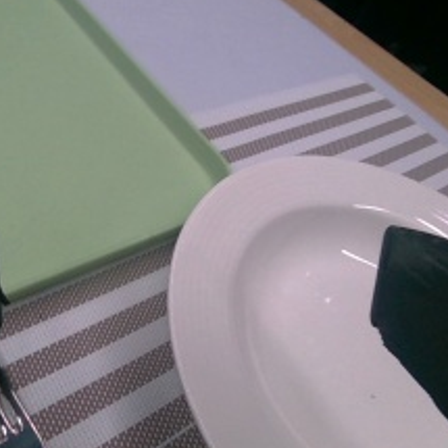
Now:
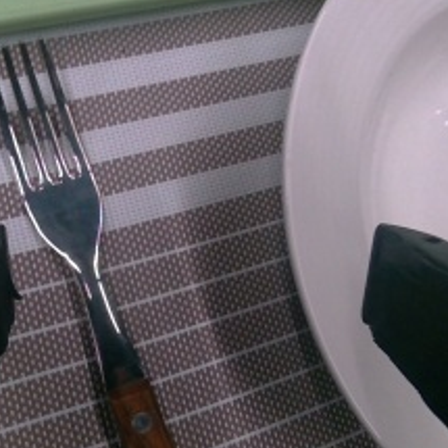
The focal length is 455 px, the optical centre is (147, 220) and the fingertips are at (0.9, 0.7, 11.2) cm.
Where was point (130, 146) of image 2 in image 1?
[60, 391]
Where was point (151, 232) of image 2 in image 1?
out of view
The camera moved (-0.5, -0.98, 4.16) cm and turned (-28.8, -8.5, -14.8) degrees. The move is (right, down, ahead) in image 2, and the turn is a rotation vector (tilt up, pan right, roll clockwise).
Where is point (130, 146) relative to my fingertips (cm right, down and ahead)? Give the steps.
In image 1: (60, 391)
Lens distortion: small
Without the rotation = (60, 391) rotated by (28.8, 8.5, 14.8) degrees = (122, 138)
Shift in x = 122 − 130 = -8 px, too small to triangulate
Depth by eye ≈ 15.2 cm
Right of the camera = (x − centre x) × depth ÷ focal length = (130 − 147) × 15.2 ÷ 455 = -0.6 cm
Down from the camera = (y − centre y) × depth ÷ focal length = (146 − 220) × 15.2 ÷ 455 = -2.5 cm
Offset = (right, down, depth) − fingertips = (-0.6, -2.5, 15.2) − (0.9, 0.7, 11.2) = (-1.5, -3.2, 4.0) cm
Is that point where the fingertips would close? no
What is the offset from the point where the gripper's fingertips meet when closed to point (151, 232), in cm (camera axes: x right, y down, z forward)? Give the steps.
In image 1: out of view, so can't triangulate
Depth by eye ≈ 14.9 cm
Right of the camera = (x − centre x) × depth ÷ focal length = (151 − 147) × 14.9 ÷ 455 = 0.1 cm
Down from the camera = (y − centre y) × depth ÷ focal length = (232 − 220) × 14.9 ÷ 455 = 0.4 cm
Offset = (right, down, depth) − fingertips = (0.1, 0.4, 14.9) − (0.9, 0.7, 11.2) = (-0.8, -0.3, 3.7) cm
Is that point where the fingertips would close? no
